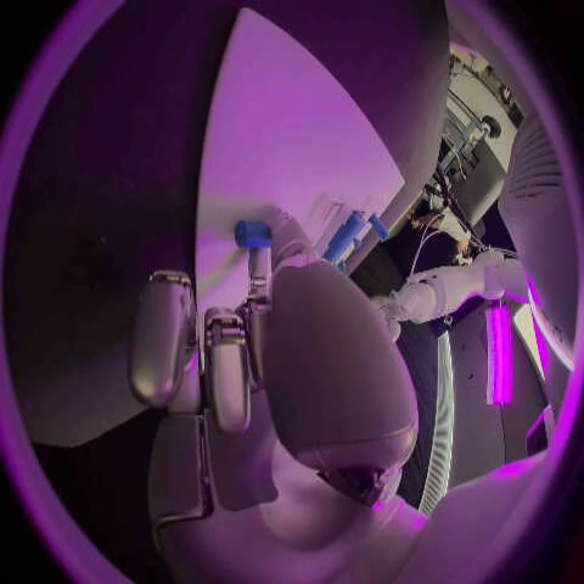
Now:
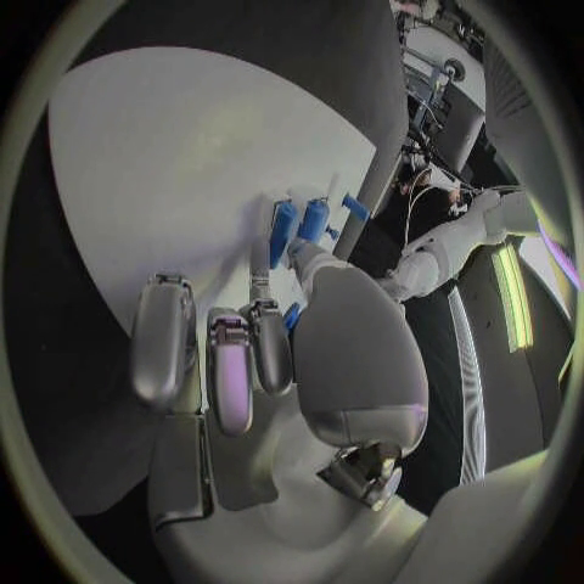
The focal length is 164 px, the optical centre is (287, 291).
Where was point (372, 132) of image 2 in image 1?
[407, 166]
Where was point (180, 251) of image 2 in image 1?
[262, 211]
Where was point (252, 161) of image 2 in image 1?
[327, 166]
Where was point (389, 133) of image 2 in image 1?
[419, 170]
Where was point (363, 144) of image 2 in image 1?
[393, 173]
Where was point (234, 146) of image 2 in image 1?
[322, 152]
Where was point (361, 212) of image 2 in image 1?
[382, 231]
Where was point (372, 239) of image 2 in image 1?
[378, 261]
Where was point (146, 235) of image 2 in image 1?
[248, 186]
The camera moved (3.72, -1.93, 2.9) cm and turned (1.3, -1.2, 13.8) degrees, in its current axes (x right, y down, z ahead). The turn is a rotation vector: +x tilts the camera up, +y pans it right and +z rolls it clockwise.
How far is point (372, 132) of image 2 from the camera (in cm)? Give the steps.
Same point in image 1: (407, 166)
Lens distortion: too large to triangulate
Estimated depth ≈ 19.8 cm
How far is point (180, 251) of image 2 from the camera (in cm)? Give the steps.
Same point in image 1: (262, 211)
Lens distortion: too large to triangulate
Estimated depth ≈ 8.3 cm
